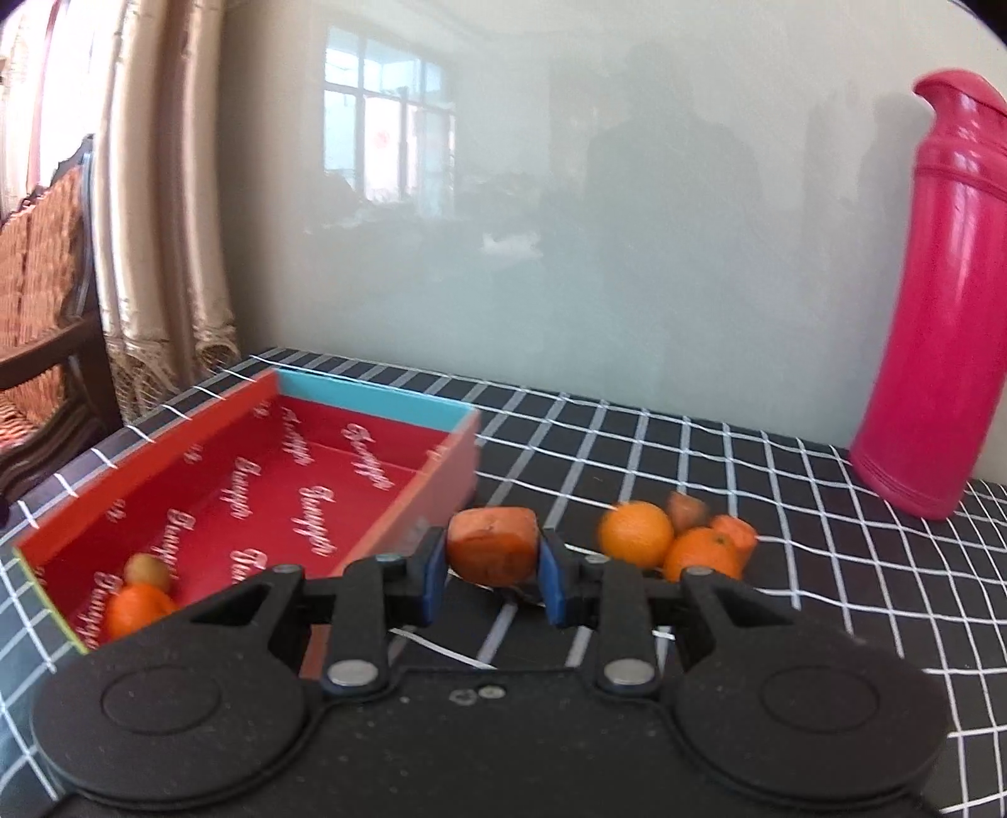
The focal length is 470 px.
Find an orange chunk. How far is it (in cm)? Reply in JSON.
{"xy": [495, 545], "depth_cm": 11.5}
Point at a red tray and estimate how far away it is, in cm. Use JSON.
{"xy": [265, 479], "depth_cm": 30.0}
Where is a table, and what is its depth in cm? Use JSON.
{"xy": [787, 504], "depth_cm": 29.4}
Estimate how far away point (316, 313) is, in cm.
55.9
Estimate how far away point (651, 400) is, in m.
0.450
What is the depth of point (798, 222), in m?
0.325
